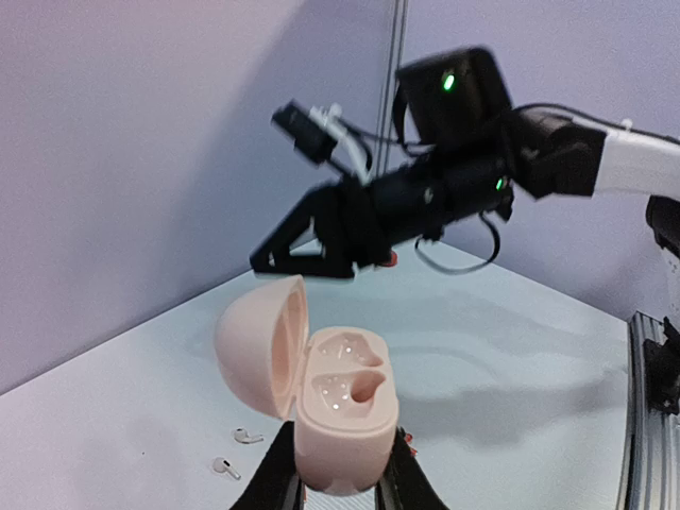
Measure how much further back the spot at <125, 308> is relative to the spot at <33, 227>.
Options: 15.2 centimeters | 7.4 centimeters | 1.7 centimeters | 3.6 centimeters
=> 15.2 centimeters
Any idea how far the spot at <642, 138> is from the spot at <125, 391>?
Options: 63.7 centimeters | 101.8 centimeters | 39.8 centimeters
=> 63.7 centimeters
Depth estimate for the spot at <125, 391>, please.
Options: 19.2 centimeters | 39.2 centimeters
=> 39.2 centimeters
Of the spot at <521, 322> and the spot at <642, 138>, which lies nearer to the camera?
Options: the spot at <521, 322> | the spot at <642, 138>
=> the spot at <642, 138>
